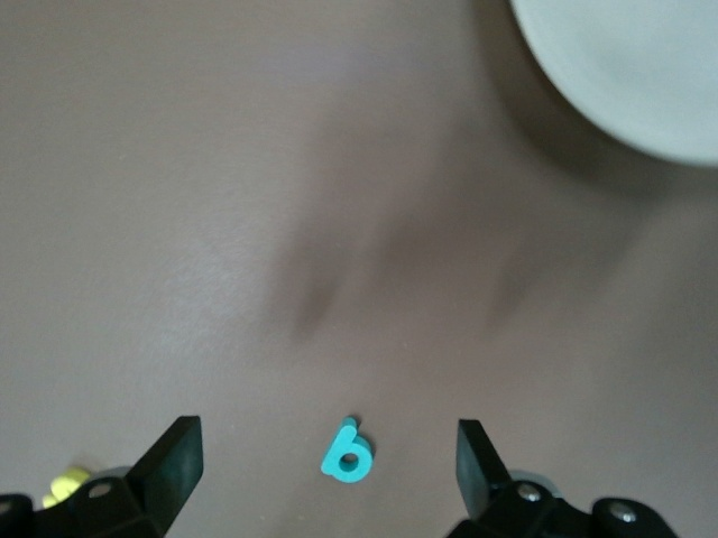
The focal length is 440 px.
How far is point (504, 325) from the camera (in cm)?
22.4
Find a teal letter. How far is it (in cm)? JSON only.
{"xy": [348, 443], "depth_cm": 22.7}
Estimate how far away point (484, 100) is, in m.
0.20
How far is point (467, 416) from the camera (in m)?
0.23
